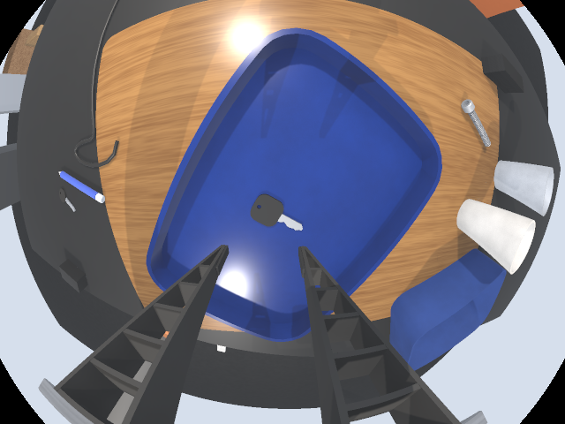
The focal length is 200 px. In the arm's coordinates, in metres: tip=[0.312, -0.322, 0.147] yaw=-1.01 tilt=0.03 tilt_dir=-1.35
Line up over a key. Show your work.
Key: pixel (271, 212)
Where the gripper would land: (266, 212)
Gap right in the picture ≈ 0.004 m
Gap up in the picture ≈ 0.001 m
Picture right, in the arm's axes = (cos(yaw), sin(yaw)) = (cos(-1.01), sin(-1.01)) = (0.532, -0.847)
Picture up, in the arm's axes = (-sin(yaw), cos(yaw)) = (0.847, 0.532)
Move = gap right × picture right + gap up × picture up = 0.004 × (0.532, -0.847) + 0.001 × (0.847, 0.532) = (0.003, -0.003) m
Target = tip + move = (0.312, -0.322) + (0.003, -0.003) = (0.315, -0.325) m
Length of the move = √(0.003² + (-0.003)²) = 0.004 m
Lined up before moving (within 0.02 m)? 0.004 < 0.02, so yes
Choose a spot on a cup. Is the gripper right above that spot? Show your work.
Cup: pixel (493, 231)
Where the gripper would land: (266, 212)
Gap right in the picture ≈ 0.259 m
Gap up in the picture ≈ -0.001 m
Picture right, in the arm's axes = (cos(yaw), sin(yaw)) = (cos(-1.01), sin(-1.01)) = (0.532, -0.847)
Picture up, in the arm's axes = (-sin(yaw), cos(yaw)) = (0.847, 0.532)
Move = gap right × picture right + gap up × picture up = 0.259 × (0.532, -0.847) + (-0.001) × (0.847, 0.532) = (0.137, -0.220) m
Target = tip + move = (0.312, -0.322) + (0.137, -0.220) = (0.449, -0.542) m
Length of the move = √(0.137² + (-0.220)²) = 0.259 m
Lined up (within 0.02 m)? 0.259 ≥ 0.02, so no
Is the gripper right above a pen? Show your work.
Pen: pixel (82, 187)
Where the gripper would land: (266, 212)
Gap right in the picture ≈ -0.245 m
Gap up in the picture ≈ 0.036 m
Picture right, in the arm's axes = (cos(yaw), sin(yaw)) = (cos(-1.01), sin(-1.01)) = (0.532, -0.847)
Picture up, in the arm's axes = (-sin(yaw), cos(yaw)) = (0.847, 0.532)
Move = gap right × picture right + gap up × picture up = -0.245 × (0.532, -0.847) + 0.036 × (0.847, 0.532) = (-0.100, 0.227) m
Target = tip + move = (0.312, -0.322) + (-0.100, 0.227) = (0.212, -0.095) m
Length of the move = √((-0.100)² + 0.227²) = 0.248 m
Lined up (within 0.02 m)? 0.248 ≥ 0.02, so no
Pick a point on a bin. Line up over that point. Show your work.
Bin: pixel (441, 304)
Where the gripper would land: (266, 212)
Gap right in the picture ≈ 0.233 m
Gap up in the picture ≈ -0.117 m
Picture right, in the arm's axes = (cos(yaw), sin(yaw)) = (cos(-1.01), sin(-1.01)) = (0.532, -0.847)
Picture up, in the arm's axes = (-sin(yaw), cos(yaw)) = (0.847, 0.532)
Move = gap right × picture right + gap up × picture up = 0.233 × (0.532, -0.847) + (-0.117) × (0.847, 0.532) = (0.025, -0.260) m
Target = tip + move = (0.312, -0.322) + (0.025, -0.260) = (0.337, -0.582) m
Length of the move = √(0.025² + (-0.260)²) = 0.261 m
Lined up before moving (within 0.02 m)? 0.261 ≥ 0.02, so no
